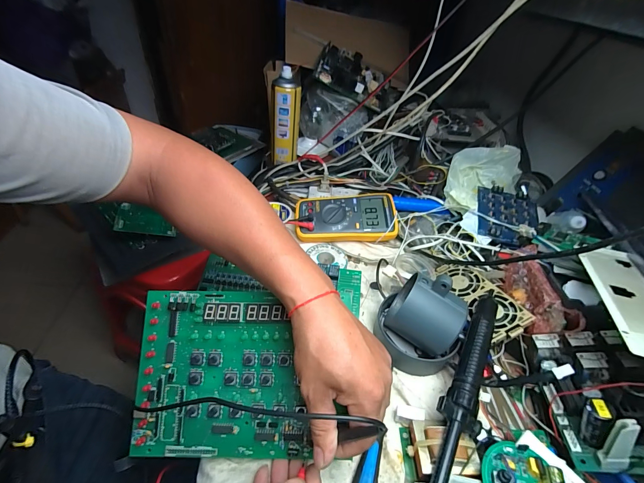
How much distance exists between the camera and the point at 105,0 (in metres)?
1.469

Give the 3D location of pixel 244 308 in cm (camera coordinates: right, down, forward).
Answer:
(-8.2, 7.0, 32.5)

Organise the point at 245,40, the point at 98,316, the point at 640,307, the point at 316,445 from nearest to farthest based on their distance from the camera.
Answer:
the point at 316,445
the point at 640,307
the point at 98,316
the point at 245,40

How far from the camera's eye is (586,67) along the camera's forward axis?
0.583m

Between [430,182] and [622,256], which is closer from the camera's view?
[622,256]

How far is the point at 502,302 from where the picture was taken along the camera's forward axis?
1.362 feet

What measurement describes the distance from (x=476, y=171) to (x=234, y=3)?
3.673 ft

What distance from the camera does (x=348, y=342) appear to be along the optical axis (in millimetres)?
251

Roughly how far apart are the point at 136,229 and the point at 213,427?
49.7 cm

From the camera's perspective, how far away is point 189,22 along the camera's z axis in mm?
1298

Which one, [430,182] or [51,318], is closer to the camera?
[430,182]

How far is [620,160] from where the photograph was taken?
0.495 m

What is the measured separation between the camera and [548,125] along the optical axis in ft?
2.155

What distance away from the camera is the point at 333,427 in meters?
0.255

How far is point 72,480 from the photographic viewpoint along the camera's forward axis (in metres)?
0.368

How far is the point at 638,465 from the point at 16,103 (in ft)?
1.885

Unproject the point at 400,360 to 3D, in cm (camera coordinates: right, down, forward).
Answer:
(10.2, 15.4, 40.0)

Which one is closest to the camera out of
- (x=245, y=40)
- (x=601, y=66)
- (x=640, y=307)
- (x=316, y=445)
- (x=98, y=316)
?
(x=316, y=445)

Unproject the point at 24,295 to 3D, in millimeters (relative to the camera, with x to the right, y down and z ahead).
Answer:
(-1111, 201, 1153)

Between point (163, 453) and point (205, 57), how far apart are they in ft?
5.013

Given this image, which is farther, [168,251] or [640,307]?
[168,251]

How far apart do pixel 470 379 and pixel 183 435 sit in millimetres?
297

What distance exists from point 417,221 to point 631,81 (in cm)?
41.0
